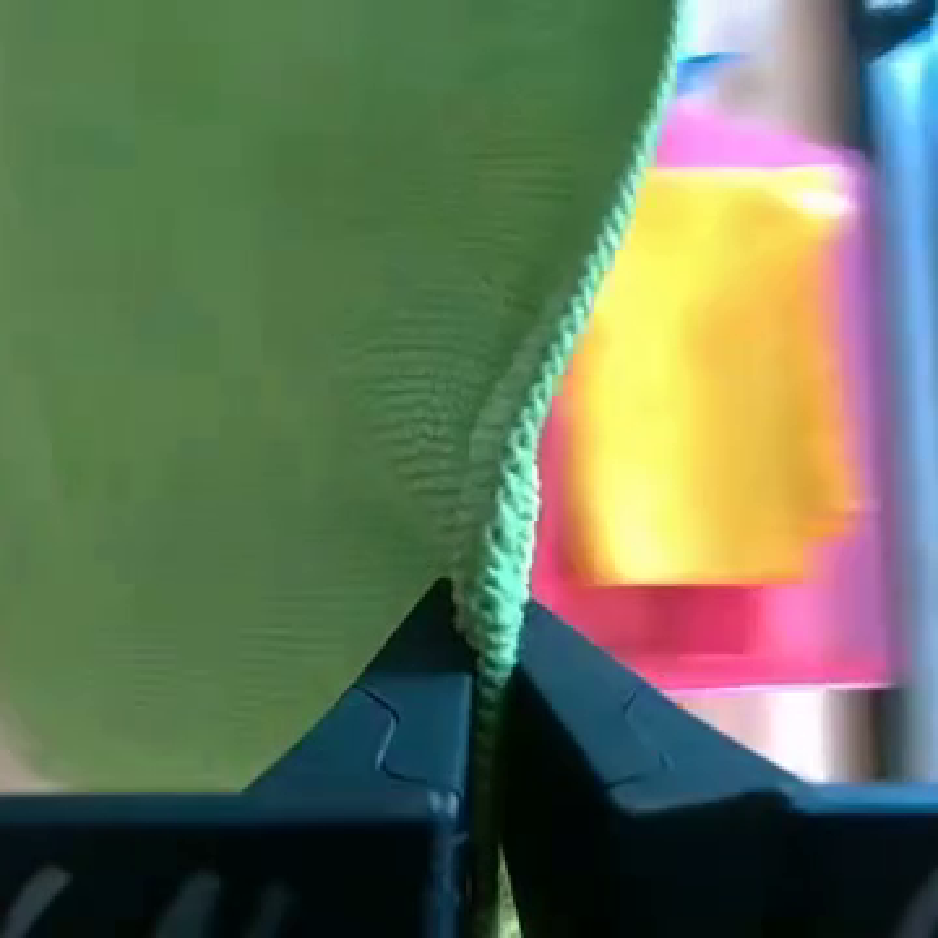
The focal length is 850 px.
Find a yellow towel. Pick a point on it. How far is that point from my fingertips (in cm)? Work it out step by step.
Where the fingertips would meet: pixel (477, 616), depth ≈ 10.9 cm
Yellow towel: pixel (712, 467), depth ≈ 41.4 cm
Ahead = object depth - fingertip depth = 41.4 - 10.9 = 30.5 cm
Right of the fingertips ≈ 14.5 cm
Down from the fingertips ≈ -2.0 cm
Distance = sqrt(ahead^2 + right^2 + down^2) = sqrt(30.5^2 + 14.5^2 + (-2.0)^2) = 33.8 cm
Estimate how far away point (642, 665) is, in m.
0.410
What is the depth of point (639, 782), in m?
0.060
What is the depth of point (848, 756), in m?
0.457
